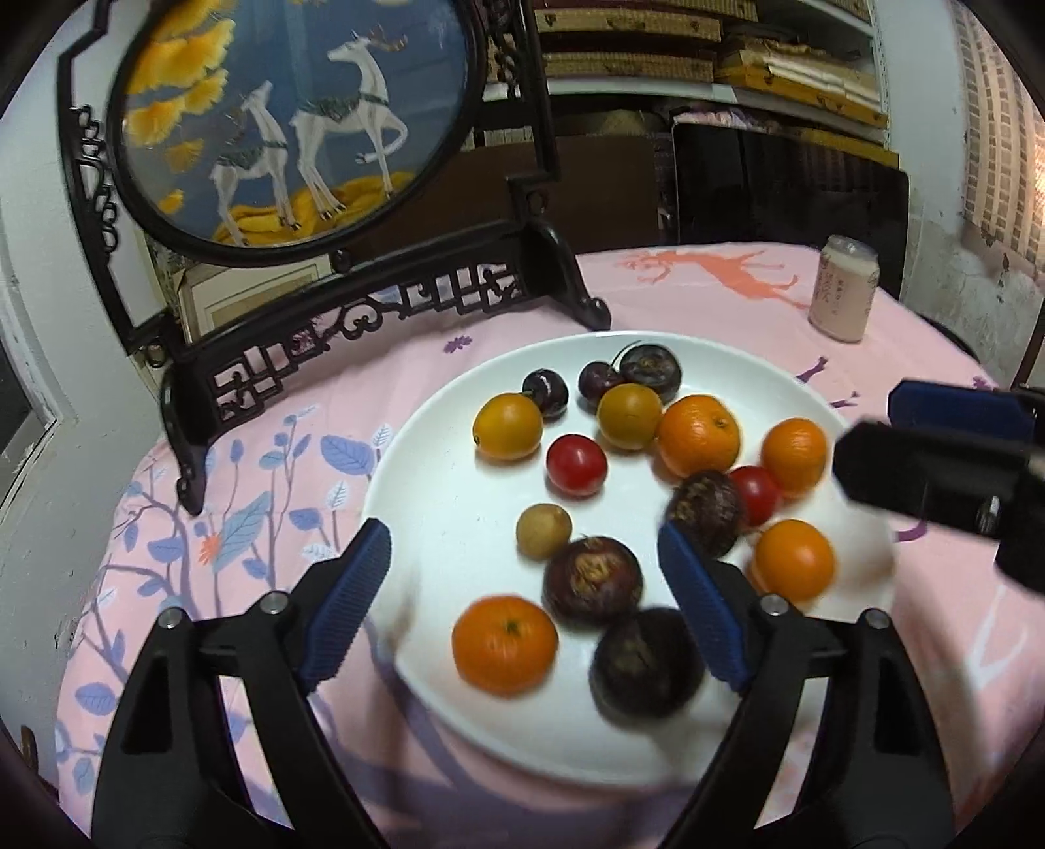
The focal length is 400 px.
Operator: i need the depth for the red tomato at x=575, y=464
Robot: About 188 mm
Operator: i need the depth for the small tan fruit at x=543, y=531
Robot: About 163 mm
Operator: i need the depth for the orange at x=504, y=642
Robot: About 116 mm
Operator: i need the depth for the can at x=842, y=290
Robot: About 263 mm
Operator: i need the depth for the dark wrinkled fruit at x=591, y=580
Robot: About 139 mm
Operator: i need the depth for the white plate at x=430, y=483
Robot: About 204 mm
